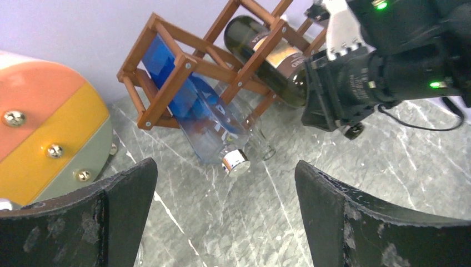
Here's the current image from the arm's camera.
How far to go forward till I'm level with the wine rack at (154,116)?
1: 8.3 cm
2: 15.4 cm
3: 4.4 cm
2
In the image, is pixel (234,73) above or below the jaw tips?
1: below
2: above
2
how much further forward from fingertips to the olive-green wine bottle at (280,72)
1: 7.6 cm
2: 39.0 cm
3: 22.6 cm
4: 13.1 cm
3
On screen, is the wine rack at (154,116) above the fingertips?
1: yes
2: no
1
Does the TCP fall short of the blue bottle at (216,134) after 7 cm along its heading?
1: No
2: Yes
2
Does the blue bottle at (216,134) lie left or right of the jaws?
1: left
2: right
1
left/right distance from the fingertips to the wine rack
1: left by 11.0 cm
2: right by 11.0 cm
1
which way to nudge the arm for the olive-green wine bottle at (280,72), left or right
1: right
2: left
1
